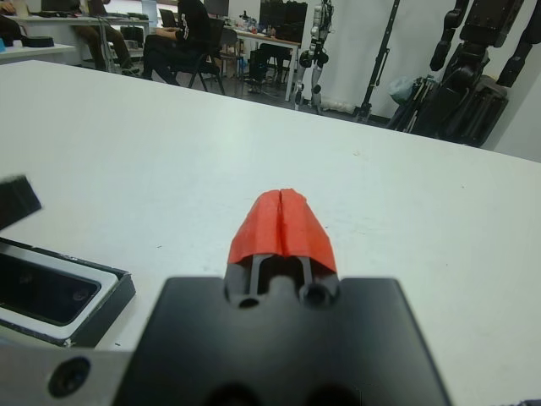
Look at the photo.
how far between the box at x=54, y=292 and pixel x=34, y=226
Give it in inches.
Looks like 4.0in.
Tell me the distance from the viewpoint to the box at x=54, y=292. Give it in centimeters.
14.0cm, roughly.
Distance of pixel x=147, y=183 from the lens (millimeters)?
Around 271mm.
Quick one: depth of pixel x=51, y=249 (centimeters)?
Around 18.6cm.
